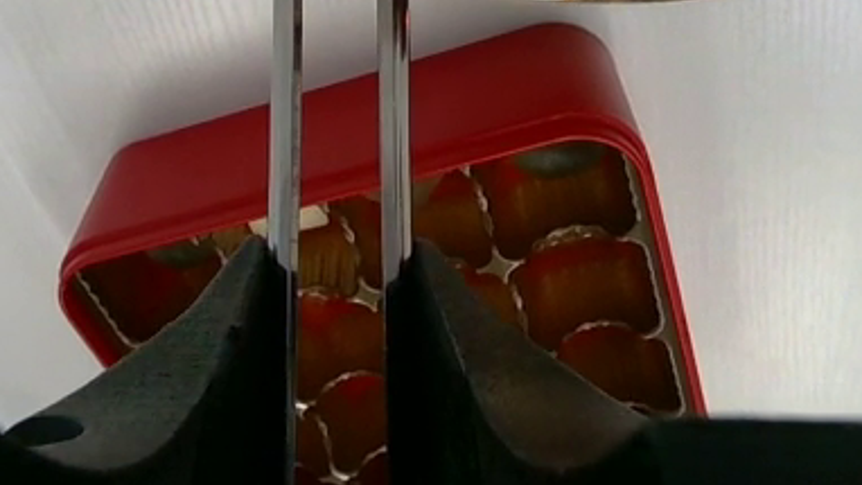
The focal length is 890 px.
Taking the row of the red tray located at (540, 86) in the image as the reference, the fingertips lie below it.
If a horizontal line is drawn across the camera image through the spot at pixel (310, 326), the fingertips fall above it.
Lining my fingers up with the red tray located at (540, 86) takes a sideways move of 2.2 in to the right.
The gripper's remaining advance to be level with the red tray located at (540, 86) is 3.5 in.
